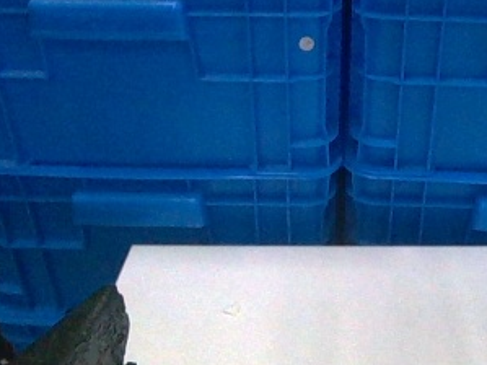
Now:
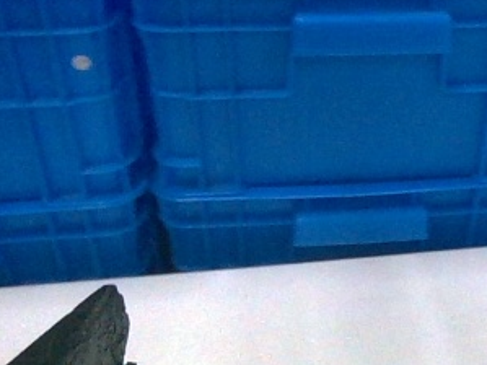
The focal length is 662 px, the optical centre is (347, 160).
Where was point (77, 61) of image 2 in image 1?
[303, 42]
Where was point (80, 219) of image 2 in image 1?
[281, 188]
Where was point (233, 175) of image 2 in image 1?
[424, 157]
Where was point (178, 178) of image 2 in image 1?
[374, 157]
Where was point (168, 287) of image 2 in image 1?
[358, 258]
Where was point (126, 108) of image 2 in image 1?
[333, 88]
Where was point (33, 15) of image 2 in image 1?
out of view
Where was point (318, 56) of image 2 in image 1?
out of view
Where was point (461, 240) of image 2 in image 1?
out of view
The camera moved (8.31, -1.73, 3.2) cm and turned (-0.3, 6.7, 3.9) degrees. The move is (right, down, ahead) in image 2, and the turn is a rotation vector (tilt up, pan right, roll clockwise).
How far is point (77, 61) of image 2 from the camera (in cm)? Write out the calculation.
Same point in image 1: (303, 42)
Lens distortion: small
With the camera's turn undone = (303, 42) rotated by (0.3, -6.7, -3.9) degrees = (216, 43)
Shift in x = 216 - 77 = 139 px
Pixels from centre = 216 - 347 = -131 px
Depth = (focal length * move right - pixels from centre * move ahead) / shift = (662 * 8.31 - (-131) * 3.2) / 139 = (5501.22 - (-419.2)) / 139 = 5920.42 / 139 = 42.6 cm
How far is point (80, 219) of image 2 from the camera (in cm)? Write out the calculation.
Same point in image 1: (281, 188)
Lens distortion: small
With the camera's turn undone = (281, 188) rotated by (0.3, -6.7, -3.9) degrees = (204, 192)
Shift in x = 204 - 80 = 124 px
Pixels from centre = 204 - 347 = -143 px
Depth = (focal length * move right - pixels from centre * move ahead) / shift = (662 * 8.31 - (-143) * 3.2) / 124 = (5501.22 - (-457.6)) / 124 = 5958.82 / 124 = 48.1 cm
